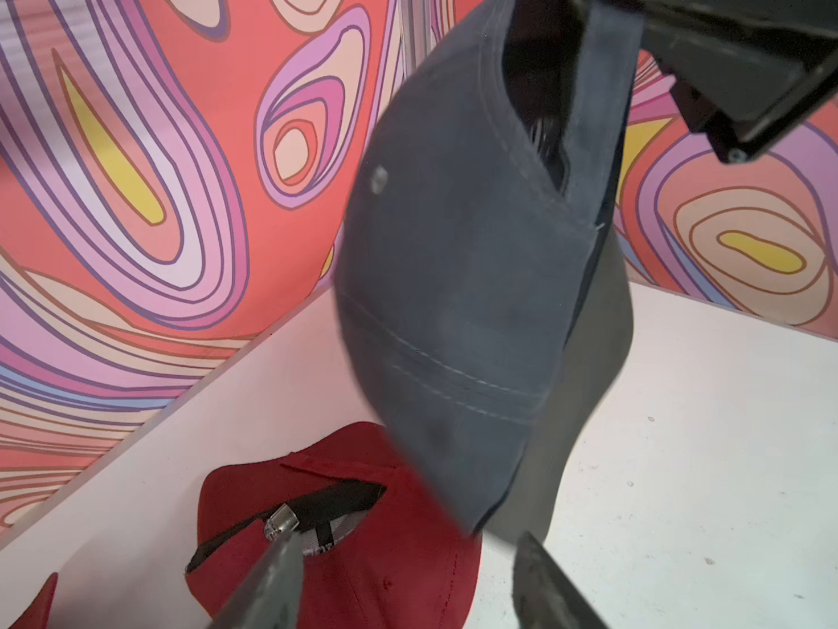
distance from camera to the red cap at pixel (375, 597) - 267 millimetres
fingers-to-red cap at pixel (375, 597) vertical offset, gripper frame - Down by 185 millimetres
